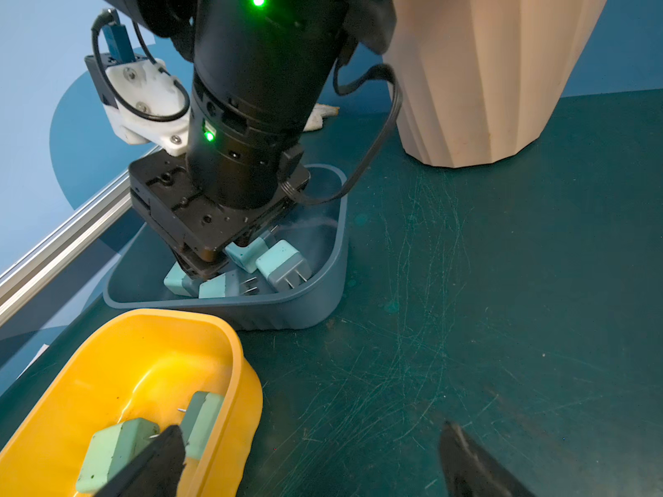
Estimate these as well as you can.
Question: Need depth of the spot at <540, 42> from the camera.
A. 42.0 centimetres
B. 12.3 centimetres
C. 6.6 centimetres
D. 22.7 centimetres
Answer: D

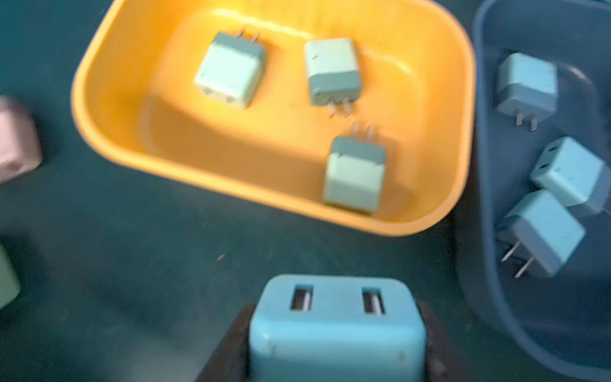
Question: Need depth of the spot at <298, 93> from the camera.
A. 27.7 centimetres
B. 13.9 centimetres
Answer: A

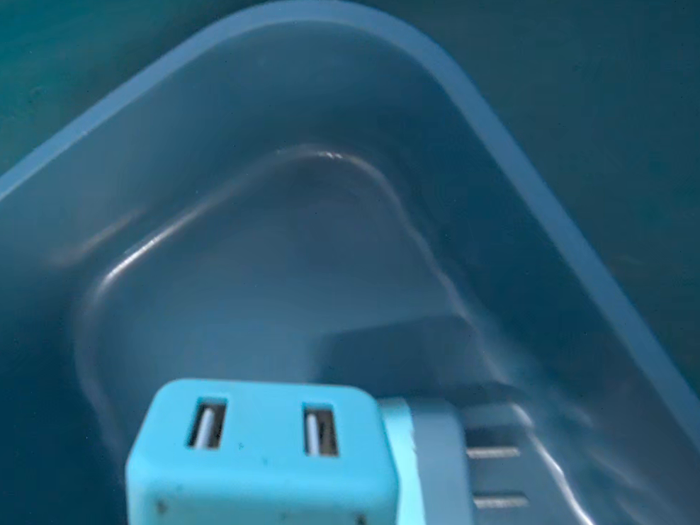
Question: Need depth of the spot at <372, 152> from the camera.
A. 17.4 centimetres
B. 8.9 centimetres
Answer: A

